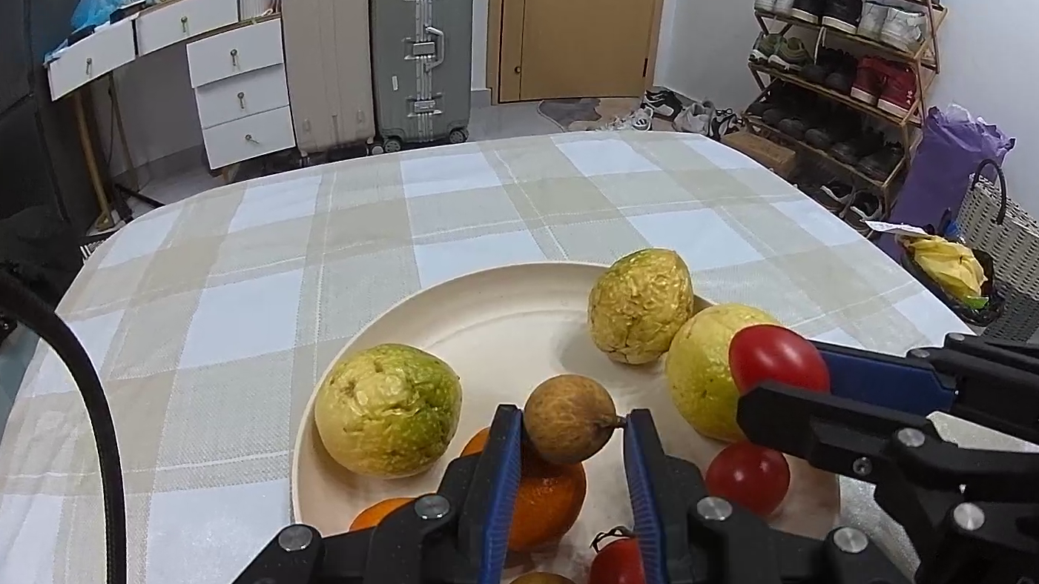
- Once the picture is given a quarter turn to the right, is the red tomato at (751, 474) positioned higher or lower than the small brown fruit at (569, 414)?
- lower
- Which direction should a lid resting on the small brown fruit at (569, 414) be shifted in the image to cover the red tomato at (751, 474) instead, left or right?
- right
